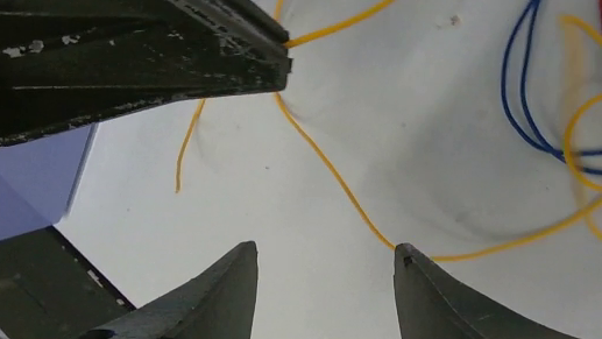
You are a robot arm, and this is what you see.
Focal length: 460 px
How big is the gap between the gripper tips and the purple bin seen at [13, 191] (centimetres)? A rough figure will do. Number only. 21
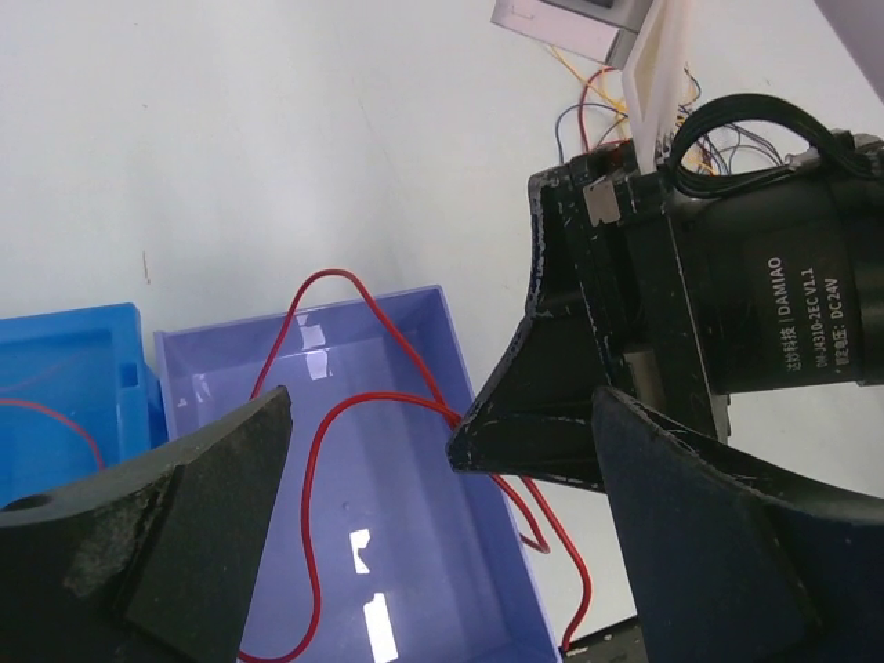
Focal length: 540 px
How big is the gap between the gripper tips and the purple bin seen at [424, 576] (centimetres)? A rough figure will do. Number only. 24
